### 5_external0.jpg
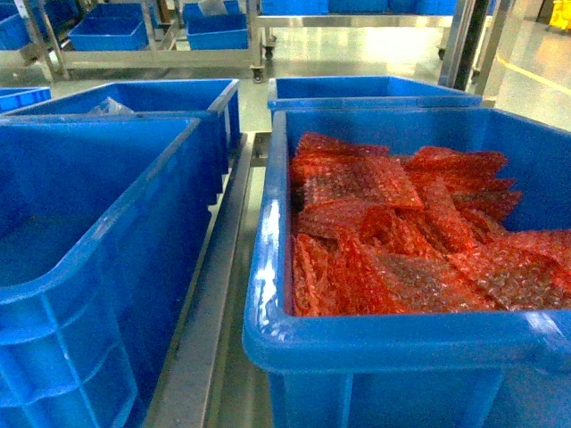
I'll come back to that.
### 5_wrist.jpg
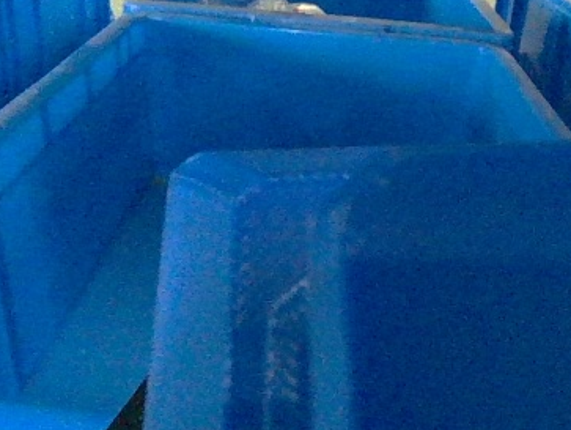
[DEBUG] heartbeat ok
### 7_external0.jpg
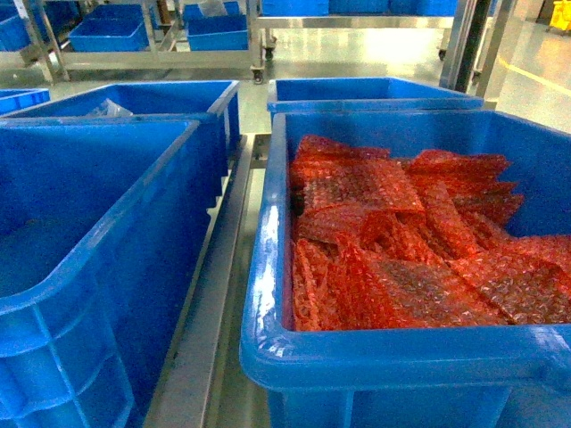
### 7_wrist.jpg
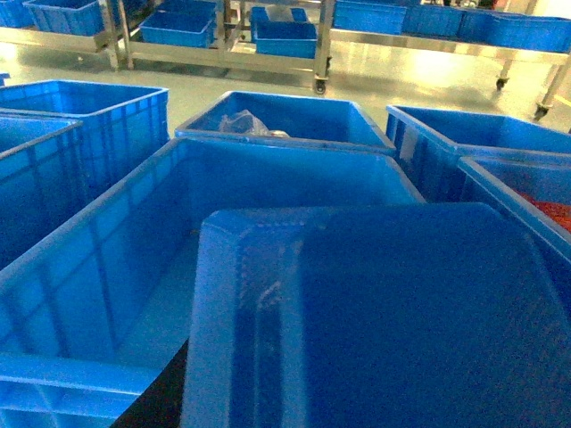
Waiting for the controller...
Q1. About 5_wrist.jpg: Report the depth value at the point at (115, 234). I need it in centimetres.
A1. Approximately 51.4 centimetres.

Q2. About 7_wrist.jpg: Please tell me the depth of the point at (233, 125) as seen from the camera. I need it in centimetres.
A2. It's about 76.5 centimetres away.

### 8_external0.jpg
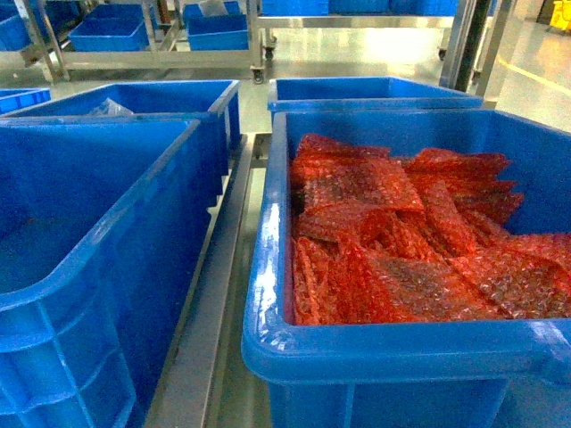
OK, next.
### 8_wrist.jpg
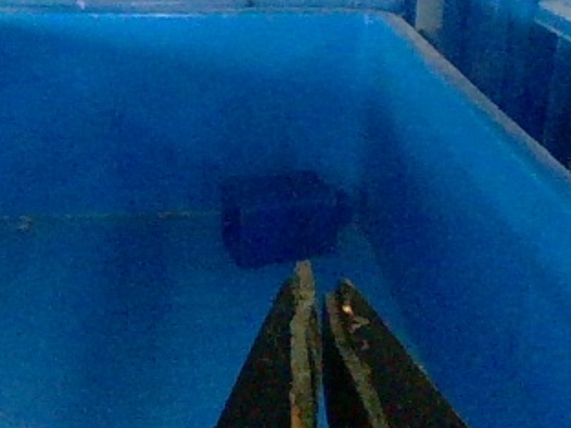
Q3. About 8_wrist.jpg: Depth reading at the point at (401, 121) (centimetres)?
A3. Estimated at 43.9 centimetres.

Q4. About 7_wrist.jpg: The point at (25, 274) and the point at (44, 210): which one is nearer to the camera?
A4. Looks like the point at (25, 274).

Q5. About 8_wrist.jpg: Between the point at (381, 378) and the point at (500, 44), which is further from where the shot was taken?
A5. That would be the point at (500, 44).

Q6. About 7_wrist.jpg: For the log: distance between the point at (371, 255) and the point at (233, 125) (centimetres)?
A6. Just about 70.8 centimetres.

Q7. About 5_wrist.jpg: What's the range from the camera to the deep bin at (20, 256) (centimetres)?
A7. 35.6 centimetres from the camera.

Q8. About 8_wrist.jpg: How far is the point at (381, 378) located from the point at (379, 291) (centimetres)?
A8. ~39.7 centimetres

